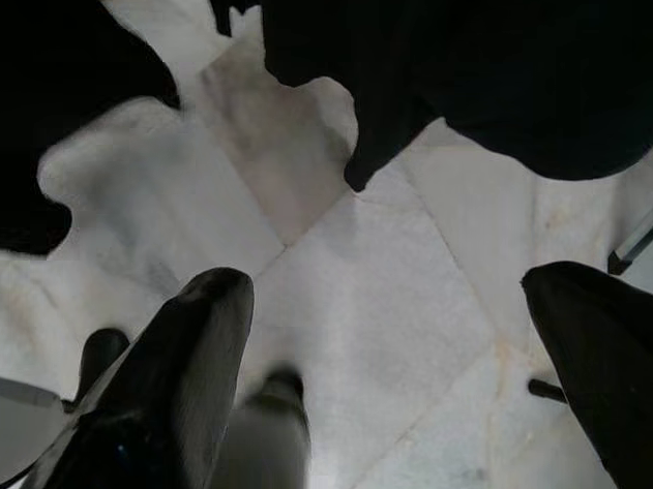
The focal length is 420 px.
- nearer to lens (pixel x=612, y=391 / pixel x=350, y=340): Pixel x=612, y=391.
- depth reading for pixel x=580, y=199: 65.6 centimetres.
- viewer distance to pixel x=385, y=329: 62.9 centimetres.
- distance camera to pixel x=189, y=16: 63.7 centimetres.
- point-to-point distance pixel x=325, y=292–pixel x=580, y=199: 43.1 centimetres.
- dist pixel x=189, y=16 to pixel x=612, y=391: 72.9 centimetres.
